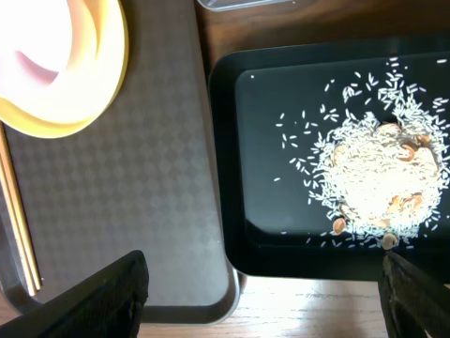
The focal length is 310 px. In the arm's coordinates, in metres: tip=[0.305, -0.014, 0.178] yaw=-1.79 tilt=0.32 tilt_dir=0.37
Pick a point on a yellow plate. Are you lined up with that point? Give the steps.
Yellow plate: pixel (15, 115)
Where the gripper would land: (297, 172)
Error right in the image ≈ -0.287 m
Error up in the image ≈ 0.049 m
Image right, in the arm's axes = (cos(yaw), sin(yaw)) = (cos(-1.79), sin(-1.79)) = (-0.217, -0.976)
Image up, in the arm's axes = (-sin(yaw), cos(yaw)) = (0.976, -0.217)
Move = error right · image right + error up · image up = -0.287 · (-0.217, -0.976) + 0.049 · (0.976, -0.217) = (0.110, 0.269) m
Target = tip + move = (0.305, -0.014) + (0.110, 0.269) = (0.415, 0.255) m
Length of the move = √(0.110² + 0.269²) = 0.291 m
Lined up (within 0.02 m)? 0.291 ≥ 0.02, so no
